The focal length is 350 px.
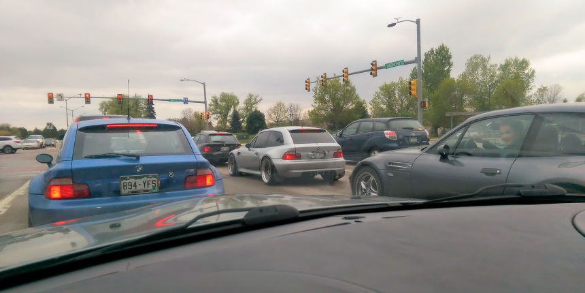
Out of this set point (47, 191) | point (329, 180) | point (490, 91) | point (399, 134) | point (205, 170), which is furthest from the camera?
point (490, 91)

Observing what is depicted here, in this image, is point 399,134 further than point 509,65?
No

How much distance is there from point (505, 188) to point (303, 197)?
1.66 metres

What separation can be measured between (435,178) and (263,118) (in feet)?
215

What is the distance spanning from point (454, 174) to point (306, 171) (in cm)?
463

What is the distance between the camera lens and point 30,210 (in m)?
3.35

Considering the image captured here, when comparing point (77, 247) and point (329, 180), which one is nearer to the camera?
point (77, 247)

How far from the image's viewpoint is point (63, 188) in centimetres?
330

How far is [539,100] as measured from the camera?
13445 mm

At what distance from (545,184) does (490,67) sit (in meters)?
26.2

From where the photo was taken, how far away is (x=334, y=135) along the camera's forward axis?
593 inches

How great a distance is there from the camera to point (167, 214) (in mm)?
2115

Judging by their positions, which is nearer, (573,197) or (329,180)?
(573,197)

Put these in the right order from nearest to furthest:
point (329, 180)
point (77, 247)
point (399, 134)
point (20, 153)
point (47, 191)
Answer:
point (77, 247)
point (47, 191)
point (329, 180)
point (399, 134)
point (20, 153)

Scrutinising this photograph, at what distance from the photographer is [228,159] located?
11570 millimetres

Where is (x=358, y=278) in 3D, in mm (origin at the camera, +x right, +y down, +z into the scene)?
(224, 445, 1199)

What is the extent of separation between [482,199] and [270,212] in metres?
1.63

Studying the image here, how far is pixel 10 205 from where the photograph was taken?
688 centimetres

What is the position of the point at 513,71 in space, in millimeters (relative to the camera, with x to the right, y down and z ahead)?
(13777, -4691, 22125)

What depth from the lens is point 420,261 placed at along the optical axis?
131 centimetres

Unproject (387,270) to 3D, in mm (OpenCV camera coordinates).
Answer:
(336, 437, 1254)

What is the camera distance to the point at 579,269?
118 cm

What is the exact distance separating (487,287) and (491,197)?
1707 mm
